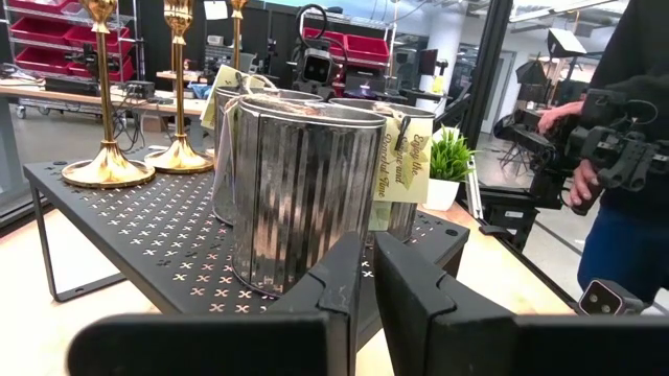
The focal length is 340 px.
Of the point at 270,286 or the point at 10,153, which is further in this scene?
the point at 10,153

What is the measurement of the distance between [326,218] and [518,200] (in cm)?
79.1

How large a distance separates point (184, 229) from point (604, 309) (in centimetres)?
46.2

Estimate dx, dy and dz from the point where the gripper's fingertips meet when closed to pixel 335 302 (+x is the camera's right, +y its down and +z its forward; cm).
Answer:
(-1.1, 0.2, -4.7)

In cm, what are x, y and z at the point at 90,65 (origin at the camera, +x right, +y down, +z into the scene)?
(-169.0, -86.1, 228.9)

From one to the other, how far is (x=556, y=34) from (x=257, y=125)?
4.762 m

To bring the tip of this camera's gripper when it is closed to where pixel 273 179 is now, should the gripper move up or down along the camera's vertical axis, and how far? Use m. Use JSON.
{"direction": "up", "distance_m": 0.024}

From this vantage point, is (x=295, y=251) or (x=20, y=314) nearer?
(x=295, y=251)

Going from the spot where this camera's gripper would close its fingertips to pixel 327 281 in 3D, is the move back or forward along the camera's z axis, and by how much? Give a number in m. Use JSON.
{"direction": "back", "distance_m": 0.038}

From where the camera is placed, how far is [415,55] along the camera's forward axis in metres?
3.963

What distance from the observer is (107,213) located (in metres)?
0.227

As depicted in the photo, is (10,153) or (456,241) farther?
(10,153)

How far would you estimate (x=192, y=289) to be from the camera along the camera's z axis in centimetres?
16.8

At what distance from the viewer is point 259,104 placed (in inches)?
6.40

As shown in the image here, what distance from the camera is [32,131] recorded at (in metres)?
3.300

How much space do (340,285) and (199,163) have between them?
292 mm

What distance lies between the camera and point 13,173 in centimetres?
225.2

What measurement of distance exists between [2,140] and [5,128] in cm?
8.5

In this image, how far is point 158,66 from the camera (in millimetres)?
4223

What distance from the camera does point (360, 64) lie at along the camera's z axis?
3581 mm

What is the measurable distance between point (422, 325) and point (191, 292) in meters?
0.137

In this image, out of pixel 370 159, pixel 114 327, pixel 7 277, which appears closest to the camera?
pixel 114 327

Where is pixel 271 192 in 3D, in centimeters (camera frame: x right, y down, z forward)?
(-3.1, 0.1, 15.7)

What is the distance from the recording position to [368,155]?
159mm

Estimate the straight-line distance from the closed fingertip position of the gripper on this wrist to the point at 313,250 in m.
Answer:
0.060

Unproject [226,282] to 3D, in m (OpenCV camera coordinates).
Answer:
(-0.058, 0.048, 0.177)

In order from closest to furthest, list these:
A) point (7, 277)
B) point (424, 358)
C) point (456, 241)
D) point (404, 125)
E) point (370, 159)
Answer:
1. point (424, 358)
2. point (370, 159)
3. point (404, 125)
4. point (456, 241)
5. point (7, 277)
